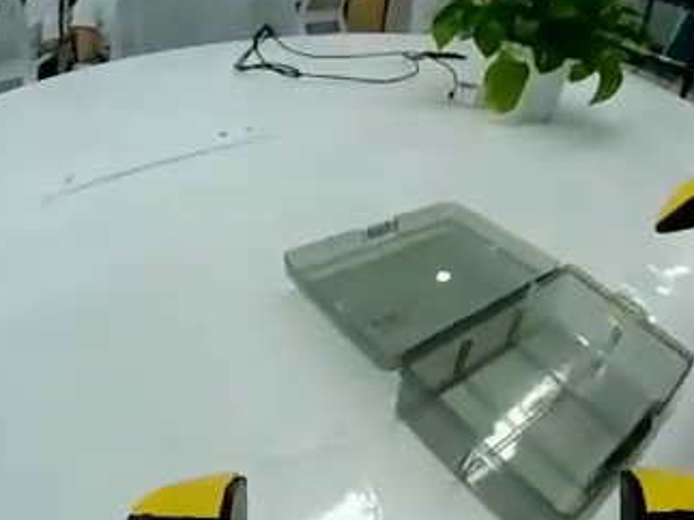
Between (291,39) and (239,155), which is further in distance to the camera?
(291,39)

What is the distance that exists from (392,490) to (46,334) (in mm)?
251

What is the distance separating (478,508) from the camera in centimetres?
19.4

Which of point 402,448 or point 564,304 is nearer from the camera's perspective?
point 402,448

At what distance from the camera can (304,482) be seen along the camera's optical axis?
20.5 cm

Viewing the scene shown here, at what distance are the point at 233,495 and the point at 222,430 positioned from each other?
0.462ft

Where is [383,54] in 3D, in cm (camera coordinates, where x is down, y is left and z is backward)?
(-46.1, -6.7, -94.3)

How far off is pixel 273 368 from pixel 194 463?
0.08 m

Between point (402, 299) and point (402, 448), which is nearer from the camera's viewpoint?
point (402, 448)

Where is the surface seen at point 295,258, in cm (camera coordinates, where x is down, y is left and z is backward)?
(-0.1, 3.4, -29.7)

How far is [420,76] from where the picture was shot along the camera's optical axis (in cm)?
82.4

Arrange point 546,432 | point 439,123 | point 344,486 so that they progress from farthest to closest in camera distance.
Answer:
1. point 439,123
2. point 546,432
3. point 344,486

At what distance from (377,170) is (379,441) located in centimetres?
31.2

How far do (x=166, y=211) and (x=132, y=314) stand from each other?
0.425ft

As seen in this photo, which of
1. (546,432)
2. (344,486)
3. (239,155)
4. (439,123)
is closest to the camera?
(344,486)

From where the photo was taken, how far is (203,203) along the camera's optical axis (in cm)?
40.0

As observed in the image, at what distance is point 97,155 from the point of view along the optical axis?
0.47 metres

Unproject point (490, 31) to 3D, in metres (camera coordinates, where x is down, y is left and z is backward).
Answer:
(-0.347, -0.201, -0.591)

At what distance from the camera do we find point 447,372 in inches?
9.93

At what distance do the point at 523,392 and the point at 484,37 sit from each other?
553 mm

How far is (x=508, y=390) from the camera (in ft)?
0.83

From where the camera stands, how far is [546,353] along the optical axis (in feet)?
0.91

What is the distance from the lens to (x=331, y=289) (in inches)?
11.12
